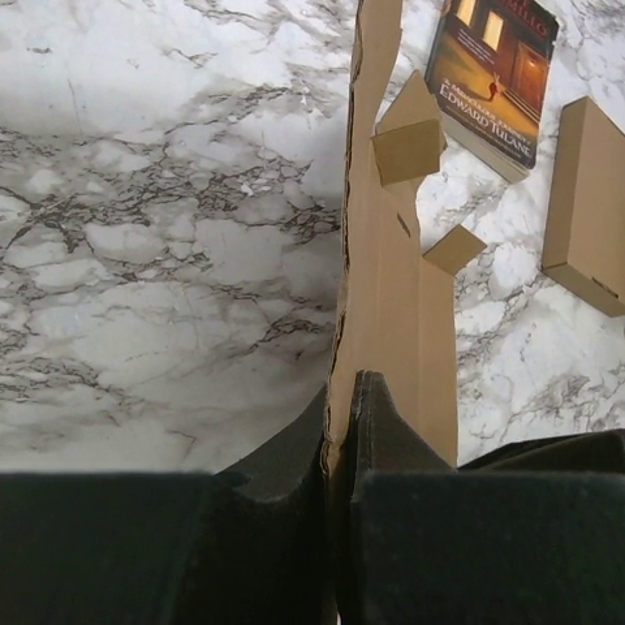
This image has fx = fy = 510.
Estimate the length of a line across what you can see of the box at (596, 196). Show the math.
True span ≈ 21.1 cm
Opposite edges: (589, 302), (603, 112)
Span in the image = √((603 - 589)² + (302 - 112)²) = 191 px
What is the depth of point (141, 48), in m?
0.301
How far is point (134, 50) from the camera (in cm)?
29.9
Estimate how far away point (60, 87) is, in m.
0.273
